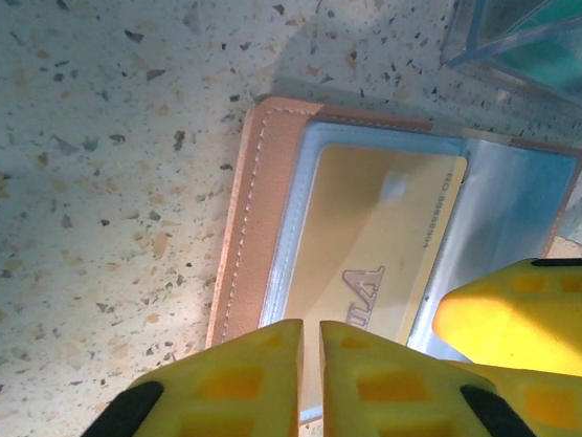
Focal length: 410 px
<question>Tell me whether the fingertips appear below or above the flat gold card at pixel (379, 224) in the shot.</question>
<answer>below</answer>
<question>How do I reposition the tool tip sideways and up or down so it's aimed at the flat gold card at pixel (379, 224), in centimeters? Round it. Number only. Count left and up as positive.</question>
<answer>-2, 1</answer>
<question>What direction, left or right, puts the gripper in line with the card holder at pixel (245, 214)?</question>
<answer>left</answer>
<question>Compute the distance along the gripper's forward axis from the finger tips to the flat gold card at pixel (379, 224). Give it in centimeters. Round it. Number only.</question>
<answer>3</answer>
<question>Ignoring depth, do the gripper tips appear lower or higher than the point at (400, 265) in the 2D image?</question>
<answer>lower</answer>
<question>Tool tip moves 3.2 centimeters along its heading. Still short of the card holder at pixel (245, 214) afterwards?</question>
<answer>no</answer>
